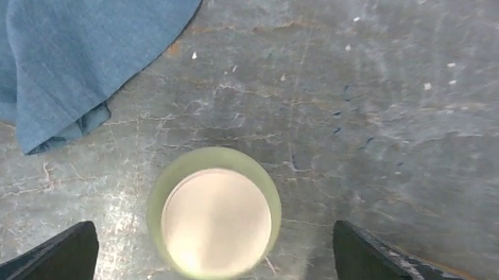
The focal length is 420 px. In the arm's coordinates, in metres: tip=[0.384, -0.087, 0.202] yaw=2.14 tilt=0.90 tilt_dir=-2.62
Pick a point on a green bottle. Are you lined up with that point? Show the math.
Green bottle: at (213, 212)
Going straight down, the gripper lands at: (208, 219)
Offset right in the image ≈ 0.002 m
Offset up in the image ≈ 0.003 m
Image right, in the arm's axes = (cos(yaw), sin(yaw)) = (cos(2.14), sin(2.14)) = (-0.539, 0.842)
Image up, in the arm's axes = (-sin(yaw), cos(yaw)) = (-0.842, -0.539)
Move = offset right × image right + offset up × image up = 0.002 × (-0.539, 0.842) + 0.003 × (-0.842, -0.539) = (-0.004, 0.000) m
Goal = tip + move = (0.384, -0.087) + (-0.004, 0.000) = (0.380, -0.087) m
Distance to move = √((-0.004)² + 0.000²) = 0.004 m
Lined up (within 0.02 m)? 0.004 < 0.02, so yes
